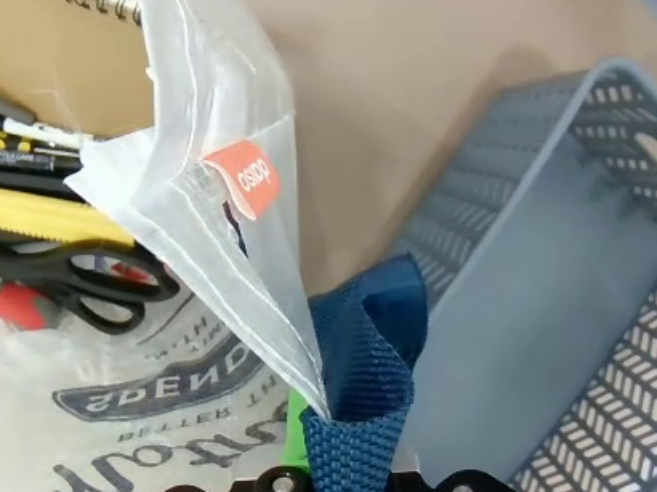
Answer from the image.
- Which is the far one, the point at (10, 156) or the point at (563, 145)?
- the point at (563, 145)
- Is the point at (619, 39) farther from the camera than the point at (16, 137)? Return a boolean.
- true
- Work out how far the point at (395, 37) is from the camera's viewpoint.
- ~35.6 centimeters
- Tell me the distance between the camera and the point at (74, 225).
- ~27.3 centimeters
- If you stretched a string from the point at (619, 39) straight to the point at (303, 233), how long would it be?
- ~28.0 centimeters
